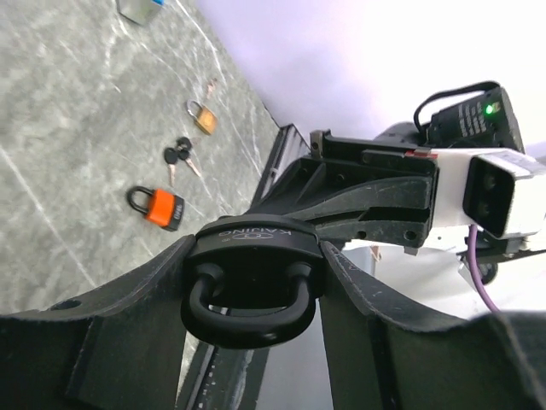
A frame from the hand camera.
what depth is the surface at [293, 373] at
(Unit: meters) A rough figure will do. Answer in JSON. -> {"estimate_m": 0.62}
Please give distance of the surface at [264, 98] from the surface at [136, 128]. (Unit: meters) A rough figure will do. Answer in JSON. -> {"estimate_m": 0.37}
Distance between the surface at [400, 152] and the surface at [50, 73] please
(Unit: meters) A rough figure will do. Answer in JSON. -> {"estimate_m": 0.36}
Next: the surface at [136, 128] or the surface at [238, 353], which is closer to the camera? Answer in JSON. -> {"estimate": "surface at [136, 128]"}
